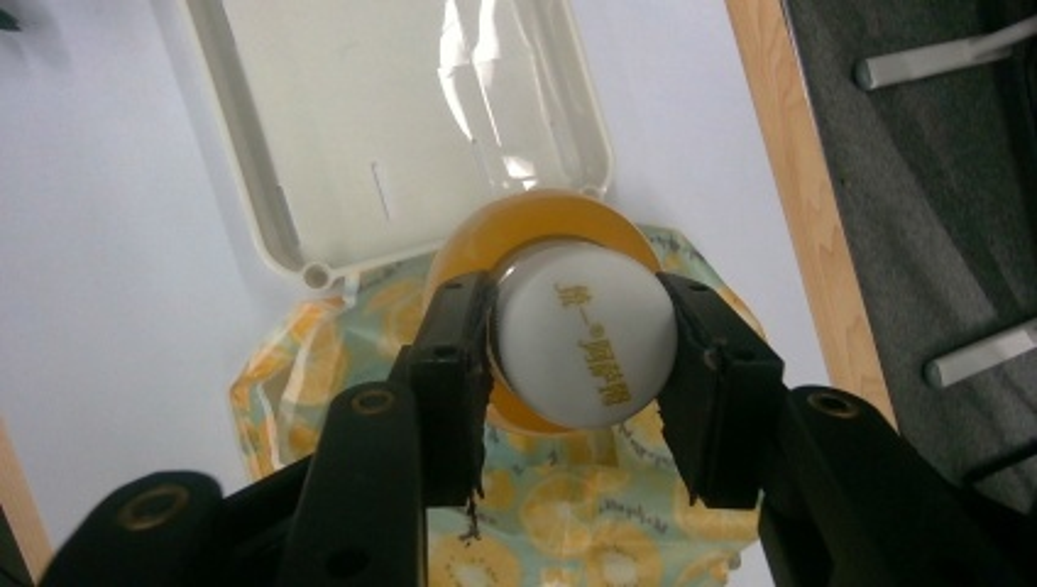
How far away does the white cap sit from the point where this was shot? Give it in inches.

About 3.6 in

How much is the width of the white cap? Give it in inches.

About 1.2 in

